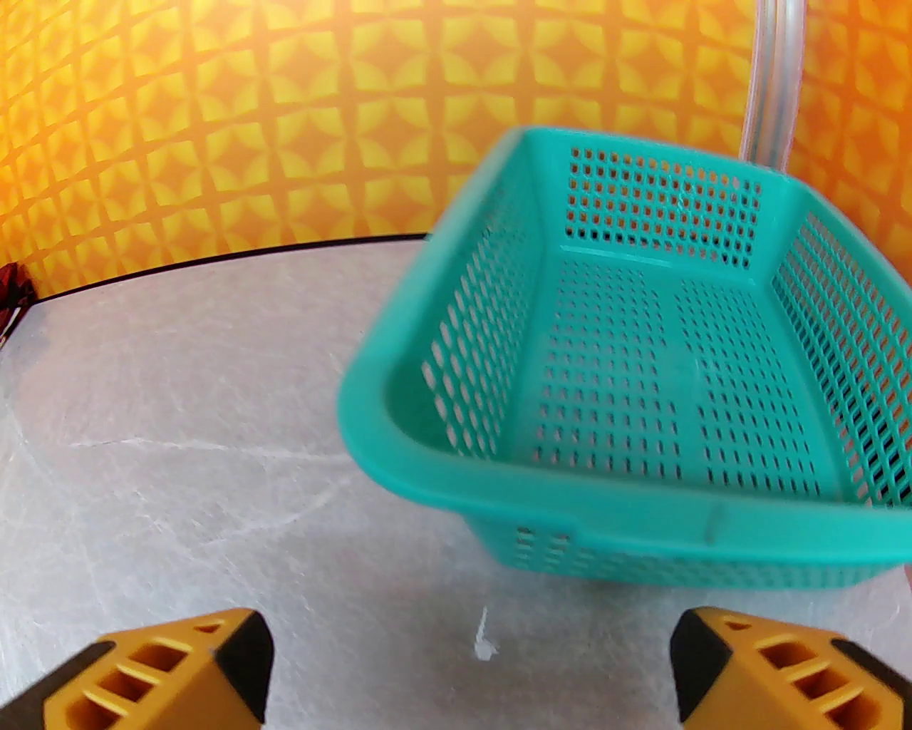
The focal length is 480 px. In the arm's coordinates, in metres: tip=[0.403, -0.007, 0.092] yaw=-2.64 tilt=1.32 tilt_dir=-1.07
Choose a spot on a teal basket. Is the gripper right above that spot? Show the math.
Teal basket: pixel (570, 492)
Spot straight below the gripper: (460, 695)
Gap right in the picture ≈ 0.022 m
Gap up in the picture ≈ 0.023 m
Picture right, in the arm's axes = (cos(yaw), sin(yaw)) = (cos(-2.64), sin(-2.64)) = (-0.877, -0.481)
Picture up, in the arm's axes = (-sin(yaw), cos(yaw)) = (0.481, -0.877)
Move = gap right × picture right + gap up × picture up = 0.022 × (-0.877, -0.481) + 0.023 × (0.481, -0.877) = (-0.008, -0.031) m
Goal = tip + move = (0.403, -0.007) + (-0.008, -0.031) = (0.395, -0.038) m
Length of the move = √((-0.008)² + (-0.031)²) = 0.032 m
Lined up (within 0.02 m)? 0.032 ≥ 0.02, so no
